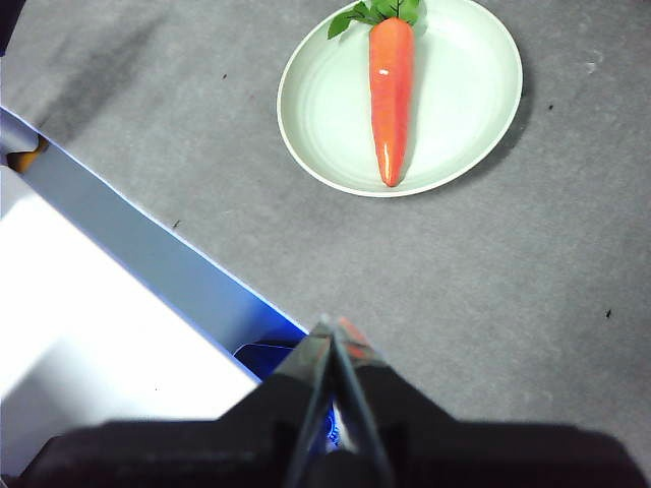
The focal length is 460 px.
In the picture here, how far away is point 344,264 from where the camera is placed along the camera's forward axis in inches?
14.34

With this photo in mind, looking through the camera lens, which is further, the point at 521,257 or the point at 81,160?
the point at 81,160

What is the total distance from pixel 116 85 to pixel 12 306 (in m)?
0.24

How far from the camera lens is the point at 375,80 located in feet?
1.22

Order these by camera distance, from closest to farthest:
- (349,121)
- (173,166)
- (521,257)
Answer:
(521,257) → (349,121) → (173,166)

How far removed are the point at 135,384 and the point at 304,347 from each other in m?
0.32

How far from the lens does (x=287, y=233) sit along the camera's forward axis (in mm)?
385

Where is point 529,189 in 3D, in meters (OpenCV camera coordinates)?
(0.147, -0.040, 0.346)

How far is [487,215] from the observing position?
348mm

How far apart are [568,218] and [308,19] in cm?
30.6

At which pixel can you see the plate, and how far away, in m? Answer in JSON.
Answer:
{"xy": [458, 112], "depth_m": 0.378}

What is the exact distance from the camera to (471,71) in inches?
15.22

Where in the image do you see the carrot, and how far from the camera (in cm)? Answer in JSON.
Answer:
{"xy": [392, 96], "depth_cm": 36.4}

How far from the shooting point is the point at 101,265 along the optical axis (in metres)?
0.43

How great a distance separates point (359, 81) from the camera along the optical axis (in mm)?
414

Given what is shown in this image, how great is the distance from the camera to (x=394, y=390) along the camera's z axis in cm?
9.0

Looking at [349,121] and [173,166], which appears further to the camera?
[173,166]

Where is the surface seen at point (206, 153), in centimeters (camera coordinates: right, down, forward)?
(-11.9, -8.4, 43.1)

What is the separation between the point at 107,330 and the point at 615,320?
39.5cm
